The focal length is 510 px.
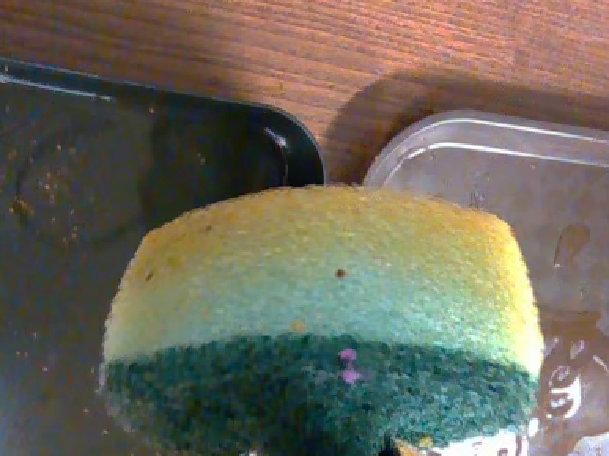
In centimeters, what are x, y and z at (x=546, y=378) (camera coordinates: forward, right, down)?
(26.5, 13.2, 8.2)

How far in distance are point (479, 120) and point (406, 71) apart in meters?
0.039

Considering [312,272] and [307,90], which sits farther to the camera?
[307,90]

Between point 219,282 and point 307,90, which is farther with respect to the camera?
point 307,90

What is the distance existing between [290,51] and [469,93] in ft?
0.269

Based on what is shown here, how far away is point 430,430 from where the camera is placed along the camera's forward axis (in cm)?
6.9

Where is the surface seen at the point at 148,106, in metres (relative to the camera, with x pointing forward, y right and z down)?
(0.204, -0.060, -0.047)

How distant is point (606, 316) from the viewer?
0.866ft

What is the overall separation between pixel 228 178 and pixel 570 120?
0.534ft

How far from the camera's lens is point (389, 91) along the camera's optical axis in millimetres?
221

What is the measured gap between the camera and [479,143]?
0.231m

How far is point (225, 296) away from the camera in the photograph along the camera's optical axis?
0.212ft

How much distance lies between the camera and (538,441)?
0.274 meters

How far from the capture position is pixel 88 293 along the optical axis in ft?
0.708

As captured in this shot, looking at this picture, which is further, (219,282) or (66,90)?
(66,90)

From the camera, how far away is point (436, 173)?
231 millimetres

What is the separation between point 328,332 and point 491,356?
0.072 feet

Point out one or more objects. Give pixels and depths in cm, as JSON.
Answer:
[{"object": "sponge", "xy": [324, 310], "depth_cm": 6.1}]
